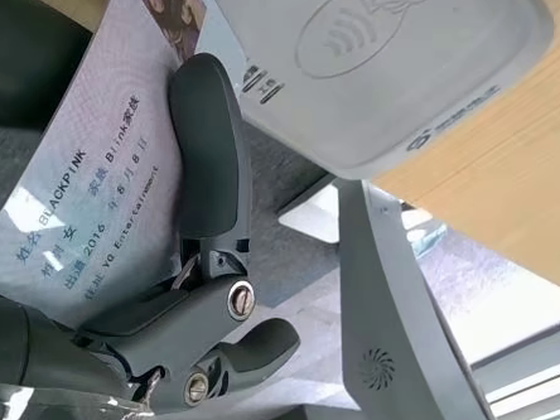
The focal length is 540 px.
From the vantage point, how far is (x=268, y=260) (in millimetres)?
1787

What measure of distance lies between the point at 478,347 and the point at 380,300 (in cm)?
198.8

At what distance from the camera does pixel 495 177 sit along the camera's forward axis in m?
0.30

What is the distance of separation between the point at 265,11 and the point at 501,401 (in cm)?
382.6

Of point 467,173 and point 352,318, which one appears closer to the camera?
point 467,173

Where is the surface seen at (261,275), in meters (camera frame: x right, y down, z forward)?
(-0.068, 0.220, 1.849)

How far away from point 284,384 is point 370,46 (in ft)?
9.09

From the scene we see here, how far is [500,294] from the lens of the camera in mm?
2551

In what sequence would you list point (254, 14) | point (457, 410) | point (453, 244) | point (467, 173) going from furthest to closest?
point (453, 244), point (457, 410), point (467, 173), point (254, 14)

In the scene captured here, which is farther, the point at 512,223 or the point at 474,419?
the point at 474,419

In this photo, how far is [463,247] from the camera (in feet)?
6.83

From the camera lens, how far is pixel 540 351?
319.6 cm

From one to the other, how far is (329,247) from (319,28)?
1670 millimetres

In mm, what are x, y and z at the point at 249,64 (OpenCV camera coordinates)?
(-9, -42, 157)

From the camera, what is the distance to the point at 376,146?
20.2 cm

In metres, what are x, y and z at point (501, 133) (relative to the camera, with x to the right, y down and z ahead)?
(0.101, -0.036, 0.267)

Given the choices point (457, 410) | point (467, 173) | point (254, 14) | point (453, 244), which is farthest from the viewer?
point (453, 244)

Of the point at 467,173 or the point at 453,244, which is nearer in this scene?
the point at 467,173

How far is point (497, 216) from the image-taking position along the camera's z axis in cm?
33.1

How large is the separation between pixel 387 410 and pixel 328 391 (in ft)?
6.21

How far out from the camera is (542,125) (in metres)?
0.27

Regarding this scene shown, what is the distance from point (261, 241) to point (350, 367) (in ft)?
1.68

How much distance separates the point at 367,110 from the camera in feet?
0.61
